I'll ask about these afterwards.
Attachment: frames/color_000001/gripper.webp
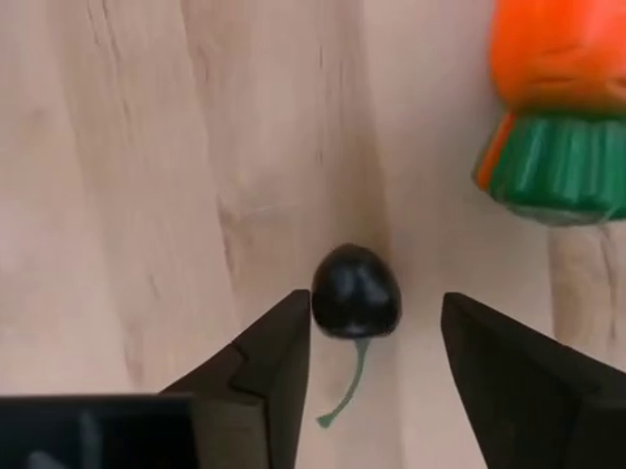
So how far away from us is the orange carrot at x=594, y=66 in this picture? Roughly 7.4 centimeters.
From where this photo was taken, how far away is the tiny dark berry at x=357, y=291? Roughly 11.3 centimeters.
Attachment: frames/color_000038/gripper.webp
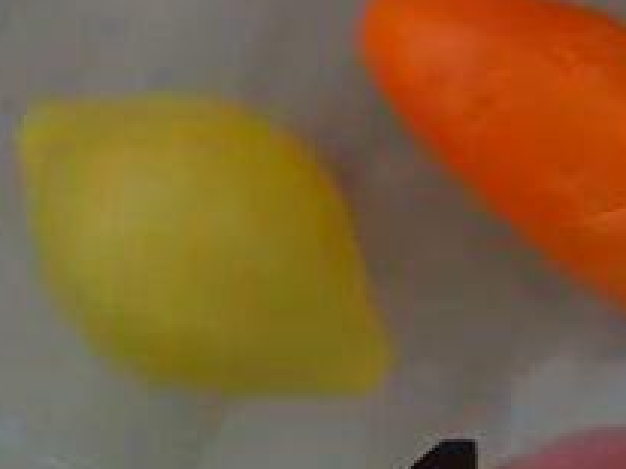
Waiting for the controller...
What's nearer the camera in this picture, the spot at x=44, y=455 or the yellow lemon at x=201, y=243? The yellow lemon at x=201, y=243.
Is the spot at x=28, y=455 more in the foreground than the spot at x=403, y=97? No.
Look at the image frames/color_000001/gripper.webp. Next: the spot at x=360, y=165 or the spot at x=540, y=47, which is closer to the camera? The spot at x=540, y=47.
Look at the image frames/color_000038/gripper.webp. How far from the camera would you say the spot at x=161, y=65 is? Roughly 16.9 centimeters.
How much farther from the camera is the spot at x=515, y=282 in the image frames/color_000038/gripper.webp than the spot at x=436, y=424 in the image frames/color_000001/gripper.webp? 3.5 centimeters.
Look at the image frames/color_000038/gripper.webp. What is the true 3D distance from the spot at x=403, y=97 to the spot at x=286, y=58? Roughly 3.8 centimeters.
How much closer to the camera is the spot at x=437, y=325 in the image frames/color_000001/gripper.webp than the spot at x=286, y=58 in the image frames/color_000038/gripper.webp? 4.3 centimeters.
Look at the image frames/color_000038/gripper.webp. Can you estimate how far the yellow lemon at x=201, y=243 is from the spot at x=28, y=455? Roughly 6.9 centimeters.
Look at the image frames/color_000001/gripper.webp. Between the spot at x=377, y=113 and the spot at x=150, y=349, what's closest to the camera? The spot at x=377, y=113.
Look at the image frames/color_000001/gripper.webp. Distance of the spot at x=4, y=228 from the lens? Roughly 15.8 centimeters.
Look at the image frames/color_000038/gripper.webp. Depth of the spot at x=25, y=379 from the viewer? Roughly 18.0 centimeters.
